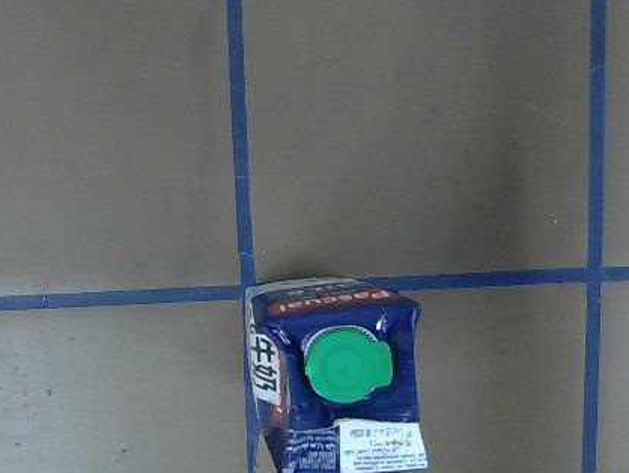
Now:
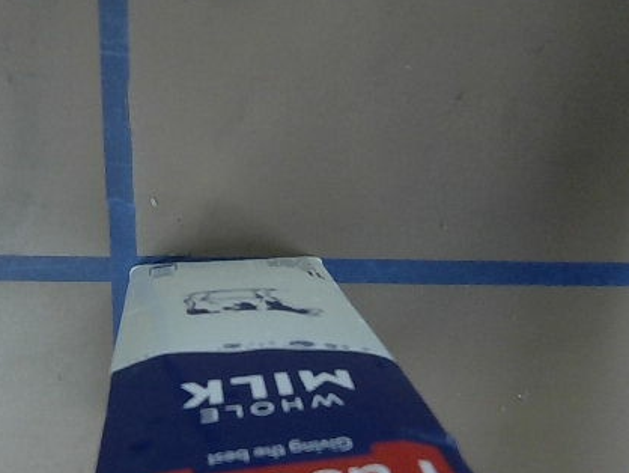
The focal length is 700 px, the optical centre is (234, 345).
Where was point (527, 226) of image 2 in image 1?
[478, 251]
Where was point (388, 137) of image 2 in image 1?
[390, 208]
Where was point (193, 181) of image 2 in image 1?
[285, 239]
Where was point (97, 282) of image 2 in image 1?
[233, 300]
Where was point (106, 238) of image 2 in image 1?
[238, 274]
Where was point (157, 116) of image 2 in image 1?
[264, 206]
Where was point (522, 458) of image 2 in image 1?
[503, 400]
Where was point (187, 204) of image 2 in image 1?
[282, 252]
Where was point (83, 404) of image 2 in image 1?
[226, 375]
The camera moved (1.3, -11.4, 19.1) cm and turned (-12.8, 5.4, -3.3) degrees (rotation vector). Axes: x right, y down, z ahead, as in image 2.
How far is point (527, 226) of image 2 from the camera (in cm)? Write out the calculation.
Same point in image 1: (478, 251)
Lens distortion: small
Without the rotation = (478, 251) rotated by (12.8, -5.4, 3.3) degrees = (427, 102)
Parallax in y = 102 - 226 = -124 px
Pixels from centre = 102 - 345 = -243 px
Depth = (focal length × move down - pixels from centre × move ahead) / parallax = (700 × (-11.4) - (-243) × 19.1) / (-124) = (-7980 - (-4641.3)) / (-124) = -3338.7 / (-124) = 26.9 cm
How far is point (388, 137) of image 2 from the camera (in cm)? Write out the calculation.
Same point in image 1: (390, 208)
Lens distortion: small
Without the rotation = (390, 208) rotated by (12.8, -5.4, 3.3) degrees = (343, 47)
Parallax in y = 47 - 137 = -90 px
Pixels from centre = 47 - 345 = -298 px
Depth = (focal length × move down - pixels from centre × move ahead) / parallax = (700 × (-11.4) - (-298) × 19.1) / (-90) = (-7980 - (-5691.8)) / (-90) = -2288.2 / (-90) = 25.4 cm
